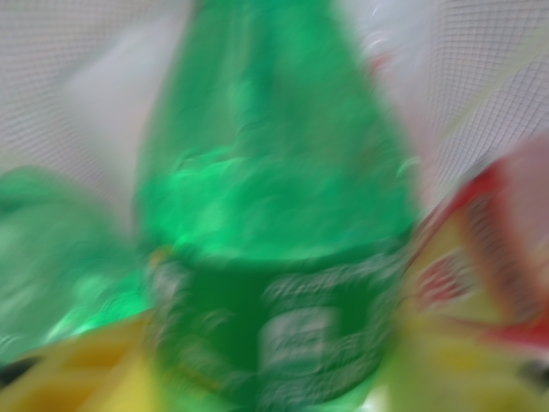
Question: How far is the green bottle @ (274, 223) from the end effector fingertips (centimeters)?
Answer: The fingertips are 4.9 cm from the green bottle @ (274, 223).

